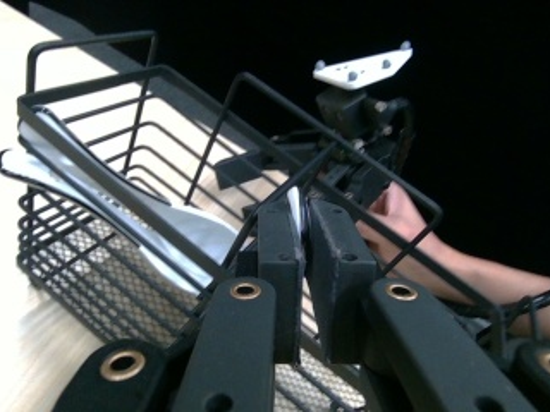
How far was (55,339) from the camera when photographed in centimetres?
19.6

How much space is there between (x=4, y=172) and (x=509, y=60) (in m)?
1.133

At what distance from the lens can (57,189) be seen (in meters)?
0.145

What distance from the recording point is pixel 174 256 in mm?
168

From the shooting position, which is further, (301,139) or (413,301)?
(301,139)

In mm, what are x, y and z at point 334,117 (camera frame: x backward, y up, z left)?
(-280, 66, -44)

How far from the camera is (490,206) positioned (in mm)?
1168

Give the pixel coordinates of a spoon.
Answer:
(200, 234)

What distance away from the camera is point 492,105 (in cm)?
102.3

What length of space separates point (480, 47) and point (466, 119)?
192 millimetres

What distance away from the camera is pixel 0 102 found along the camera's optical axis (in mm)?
300

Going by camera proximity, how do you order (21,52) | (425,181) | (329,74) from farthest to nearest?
1. (425,181)
2. (21,52)
3. (329,74)

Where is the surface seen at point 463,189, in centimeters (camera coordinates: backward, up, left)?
(-117.2, 5.1, -58.6)

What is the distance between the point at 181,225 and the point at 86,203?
0.045m

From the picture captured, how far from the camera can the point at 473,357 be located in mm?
56

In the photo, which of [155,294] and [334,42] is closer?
[155,294]

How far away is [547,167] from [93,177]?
4.082 ft

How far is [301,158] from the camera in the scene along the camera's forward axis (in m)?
0.296
